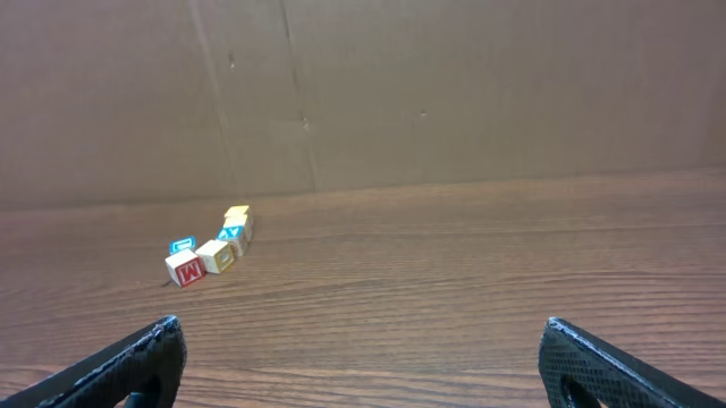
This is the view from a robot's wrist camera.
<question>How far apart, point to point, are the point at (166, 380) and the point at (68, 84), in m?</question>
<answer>distance from the point at (166, 380) to the point at (68, 84) is roughly 0.757m</answer>
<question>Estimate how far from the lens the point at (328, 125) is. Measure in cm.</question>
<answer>The distance between the lens and the point at (328, 125) is 60.1cm.</answer>
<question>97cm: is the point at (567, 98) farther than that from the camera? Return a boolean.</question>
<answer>False</answer>
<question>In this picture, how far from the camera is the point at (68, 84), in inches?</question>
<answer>From the lens, the point at (68, 84) is about 24.9in away.</answer>
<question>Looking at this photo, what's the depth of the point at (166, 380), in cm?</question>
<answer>From the viewpoint of this photo, the point at (166, 380) is 8.6cm away.</answer>
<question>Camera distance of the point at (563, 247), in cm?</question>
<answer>The point at (563, 247) is at a depth of 41.9cm.</answer>
